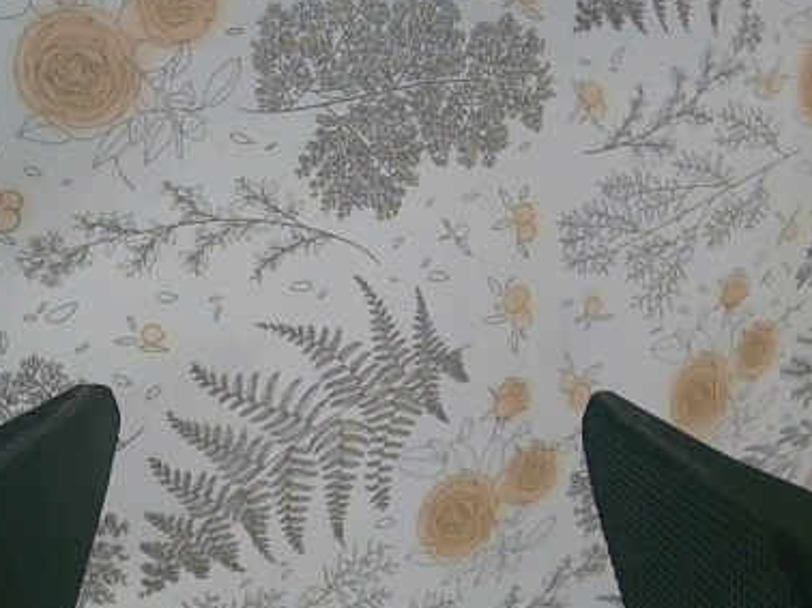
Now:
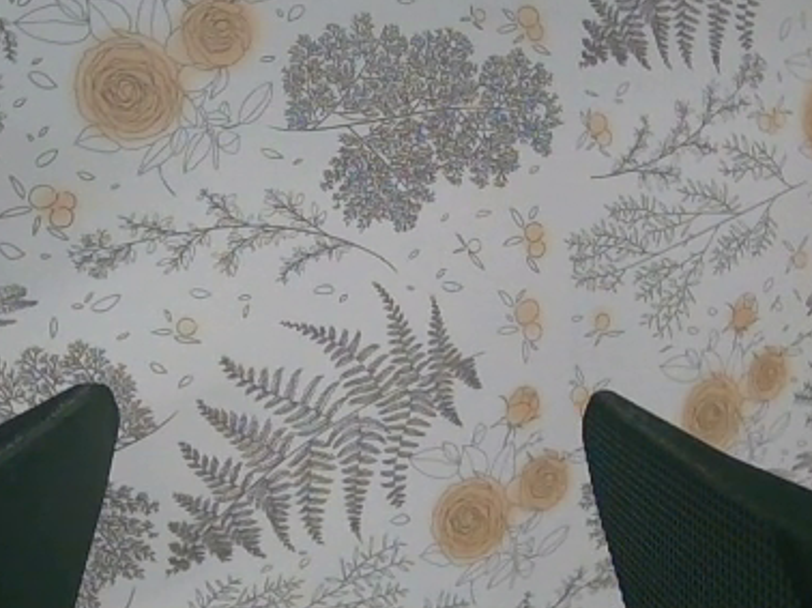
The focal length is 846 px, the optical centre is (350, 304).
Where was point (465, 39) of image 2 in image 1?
[451, 4]
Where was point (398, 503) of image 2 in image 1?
[382, 506]
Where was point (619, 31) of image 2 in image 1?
out of view
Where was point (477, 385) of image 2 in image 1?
[465, 379]
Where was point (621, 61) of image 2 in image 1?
[617, 25]
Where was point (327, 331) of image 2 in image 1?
[306, 331]
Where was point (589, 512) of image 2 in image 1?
[576, 501]
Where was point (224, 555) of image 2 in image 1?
[201, 572]
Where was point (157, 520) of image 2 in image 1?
[128, 542]
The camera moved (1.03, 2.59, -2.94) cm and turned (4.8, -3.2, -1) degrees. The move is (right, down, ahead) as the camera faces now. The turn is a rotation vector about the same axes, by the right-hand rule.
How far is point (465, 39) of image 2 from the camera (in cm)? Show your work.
Same point in image 1: (451, 4)
Lens distortion: small
With the camera's turn undone = (451, 4) rotated by (-4.8, 3.2, 1) degrees = (501, 82)
Disparity in y = 82 - 39 = 43 px
Pixels from centre = 82 - 304 = -222 px
Depth = (focal length · move down - pixels from centre · move ahead) / disparity = (846 · 2.59 - (-222) · (-2.94)) / 43 = (2191.14 - 652.68) / 43 = 1538.46 / 43 = 35.8 cm
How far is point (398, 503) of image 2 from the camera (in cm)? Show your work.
Same point in image 1: (382, 506)
Lens distortion: small
With the camera's turn undone = (382, 506) rotated by (-4.8, 3.2, 1) degrees = (427, 584)
Disparity in y = 584 - 503 = 81 px
Pixels from centre = 584 - 304 = 280 px
Depth = (focal length · move down - pixels from centre · move ahead) / disparity = (846 · 2.59 - 280 · (-2.94)) / 81 = (2191.14 - (-823.2)) / 81 = 3014.34 / 81 = 37.2 cm
